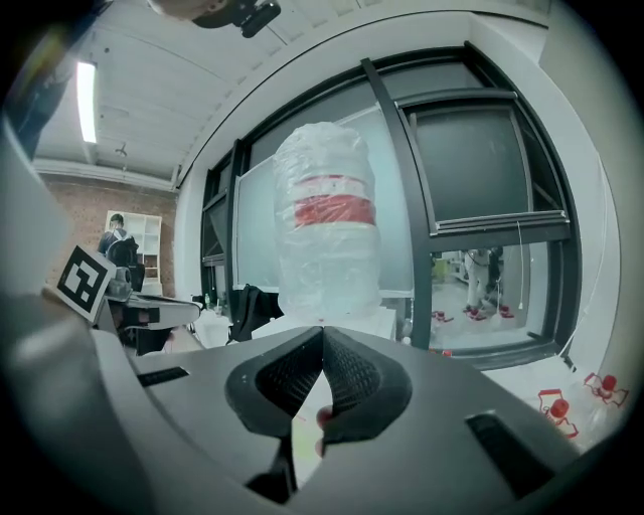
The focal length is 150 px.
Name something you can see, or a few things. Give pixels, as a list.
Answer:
- ceiling strip light [87,102]
- brick wall [126,196]

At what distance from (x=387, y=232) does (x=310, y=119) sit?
1266 millimetres

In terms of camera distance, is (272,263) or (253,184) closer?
(272,263)

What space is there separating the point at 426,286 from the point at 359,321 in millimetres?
483

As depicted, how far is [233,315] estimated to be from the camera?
1378mm

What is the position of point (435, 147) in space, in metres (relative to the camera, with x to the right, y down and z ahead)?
(0.613, -0.589, 0.627)

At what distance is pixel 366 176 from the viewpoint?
1.020ft

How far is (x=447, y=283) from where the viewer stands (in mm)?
665

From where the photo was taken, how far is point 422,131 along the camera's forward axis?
0.647 m

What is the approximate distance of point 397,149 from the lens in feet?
2.166

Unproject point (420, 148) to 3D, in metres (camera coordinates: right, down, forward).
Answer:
(0.524, -0.577, 0.652)

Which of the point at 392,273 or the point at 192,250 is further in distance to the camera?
the point at 192,250

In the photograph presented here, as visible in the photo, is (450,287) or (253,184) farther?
(253,184)

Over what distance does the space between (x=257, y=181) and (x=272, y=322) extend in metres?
1.435

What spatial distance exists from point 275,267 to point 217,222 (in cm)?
126.9

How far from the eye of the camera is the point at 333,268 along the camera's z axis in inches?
11.02

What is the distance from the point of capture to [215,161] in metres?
1.810

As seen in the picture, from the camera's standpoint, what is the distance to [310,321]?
0.972 feet
